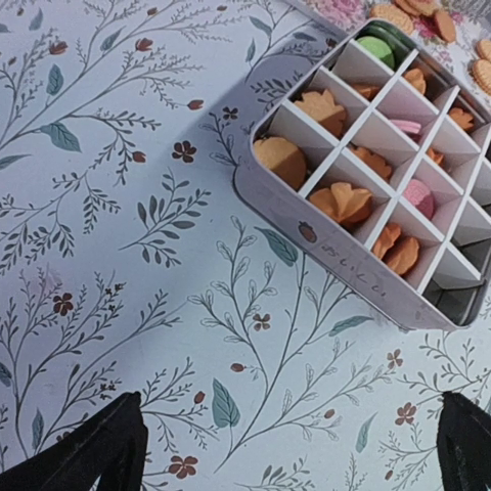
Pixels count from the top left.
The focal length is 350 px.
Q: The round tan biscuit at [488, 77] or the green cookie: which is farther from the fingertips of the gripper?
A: The round tan biscuit.
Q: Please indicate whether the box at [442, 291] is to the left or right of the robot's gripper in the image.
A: Right.
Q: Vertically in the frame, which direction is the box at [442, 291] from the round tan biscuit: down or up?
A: Down.
